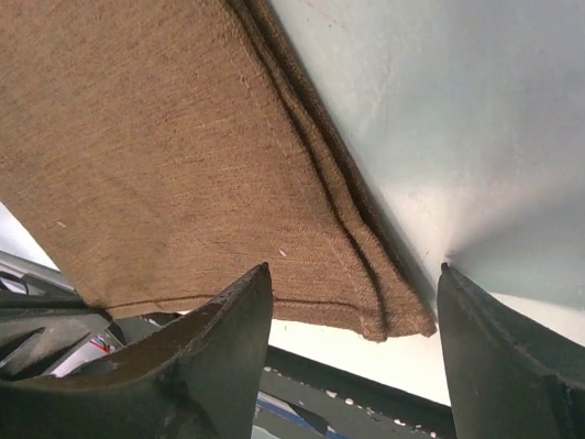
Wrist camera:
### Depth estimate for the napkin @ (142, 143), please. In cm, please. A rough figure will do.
It's 20 cm away.

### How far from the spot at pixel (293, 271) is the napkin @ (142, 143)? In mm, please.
approx 79 mm

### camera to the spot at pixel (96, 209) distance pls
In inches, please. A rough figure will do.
Approximately 11 in.

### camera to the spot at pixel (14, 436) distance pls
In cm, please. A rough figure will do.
Depth: 5 cm.

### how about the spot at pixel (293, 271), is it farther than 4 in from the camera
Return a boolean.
true

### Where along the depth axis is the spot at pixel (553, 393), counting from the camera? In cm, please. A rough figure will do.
6 cm, roughly.

